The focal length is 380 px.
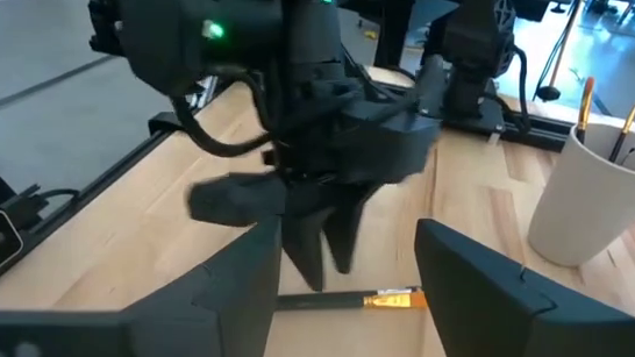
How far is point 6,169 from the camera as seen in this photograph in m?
1.576

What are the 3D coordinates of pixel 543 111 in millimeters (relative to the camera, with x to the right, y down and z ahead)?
(398, -118, 658)

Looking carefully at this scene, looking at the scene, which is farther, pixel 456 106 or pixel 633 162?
pixel 456 106

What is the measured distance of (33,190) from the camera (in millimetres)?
323

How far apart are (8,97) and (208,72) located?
2.484 meters

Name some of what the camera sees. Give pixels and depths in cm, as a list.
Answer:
- white cup (596, 199): 31.0 cm

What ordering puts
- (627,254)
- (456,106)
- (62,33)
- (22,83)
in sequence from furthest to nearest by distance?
(62,33) → (22,83) → (456,106) → (627,254)

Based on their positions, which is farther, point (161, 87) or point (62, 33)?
point (62, 33)

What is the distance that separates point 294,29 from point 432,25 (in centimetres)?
95.3

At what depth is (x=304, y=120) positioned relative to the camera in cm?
22.8

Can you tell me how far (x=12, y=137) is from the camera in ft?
5.754

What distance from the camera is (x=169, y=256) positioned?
329 mm

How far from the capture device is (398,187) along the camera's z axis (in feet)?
1.445

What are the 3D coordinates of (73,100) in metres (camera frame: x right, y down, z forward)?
(-1.349, -0.430, 2.080)

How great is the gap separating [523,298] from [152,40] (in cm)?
18.4

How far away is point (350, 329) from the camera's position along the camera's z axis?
29.0 centimetres

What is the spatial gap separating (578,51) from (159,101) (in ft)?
14.101

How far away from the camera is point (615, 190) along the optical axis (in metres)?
0.296
